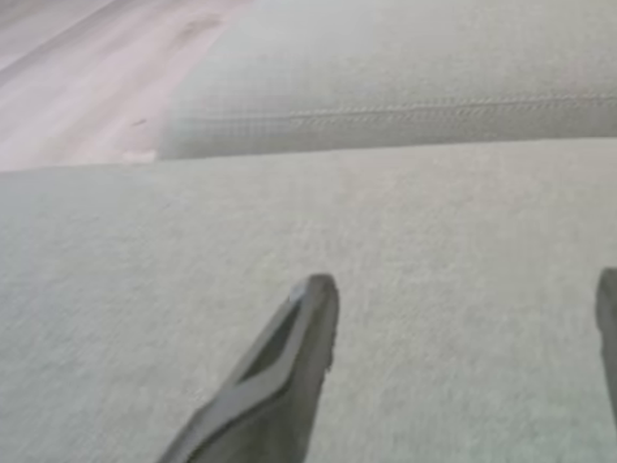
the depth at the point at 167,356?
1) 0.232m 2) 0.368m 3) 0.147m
1
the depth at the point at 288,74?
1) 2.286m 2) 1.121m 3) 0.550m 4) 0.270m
3
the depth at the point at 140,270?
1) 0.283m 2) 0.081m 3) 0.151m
1
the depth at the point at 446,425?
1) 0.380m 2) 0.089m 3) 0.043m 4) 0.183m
4
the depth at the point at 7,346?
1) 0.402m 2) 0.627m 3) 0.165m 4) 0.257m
4
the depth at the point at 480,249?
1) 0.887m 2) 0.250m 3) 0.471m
2
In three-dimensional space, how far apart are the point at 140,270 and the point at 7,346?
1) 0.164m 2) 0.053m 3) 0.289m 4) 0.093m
2
